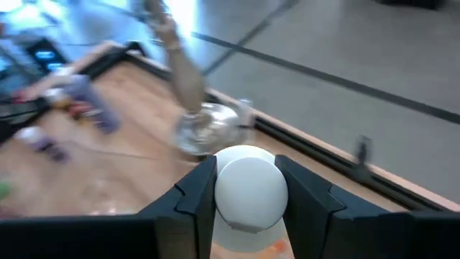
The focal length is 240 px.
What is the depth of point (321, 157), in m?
0.392
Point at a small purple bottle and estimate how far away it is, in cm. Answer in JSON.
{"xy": [79, 89], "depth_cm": 44.5}
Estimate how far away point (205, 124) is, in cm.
41.9
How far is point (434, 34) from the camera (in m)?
1.816
